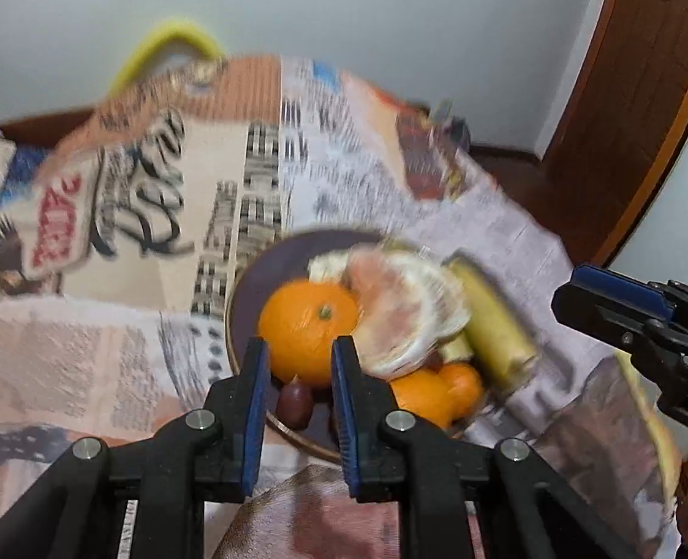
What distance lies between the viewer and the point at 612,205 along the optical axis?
1.70 metres

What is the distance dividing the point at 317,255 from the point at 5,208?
29.1 cm

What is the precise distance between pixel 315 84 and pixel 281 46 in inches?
35.09

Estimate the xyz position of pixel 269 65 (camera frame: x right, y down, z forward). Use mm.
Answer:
(-118, -354, 545)

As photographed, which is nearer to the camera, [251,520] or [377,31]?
[251,520]

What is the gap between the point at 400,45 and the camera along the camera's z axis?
1.38 meters

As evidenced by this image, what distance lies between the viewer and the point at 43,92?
3.097 ft

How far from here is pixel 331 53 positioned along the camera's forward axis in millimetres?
1324

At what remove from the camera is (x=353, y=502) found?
185mm

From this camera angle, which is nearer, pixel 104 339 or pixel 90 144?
pixel 104 339

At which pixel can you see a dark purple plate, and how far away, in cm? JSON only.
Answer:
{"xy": [245, 287], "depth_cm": 25.1}

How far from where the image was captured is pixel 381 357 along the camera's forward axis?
180 mm

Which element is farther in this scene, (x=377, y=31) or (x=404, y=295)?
(x=377, y=31)

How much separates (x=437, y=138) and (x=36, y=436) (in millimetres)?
646

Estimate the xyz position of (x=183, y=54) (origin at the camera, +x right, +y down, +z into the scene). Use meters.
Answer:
(-0.563, -0.809, 1.090)

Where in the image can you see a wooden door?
(658,60)

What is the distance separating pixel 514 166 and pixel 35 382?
2.44 metres

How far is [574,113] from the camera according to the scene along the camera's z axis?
5.864ft

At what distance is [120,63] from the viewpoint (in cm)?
102.5
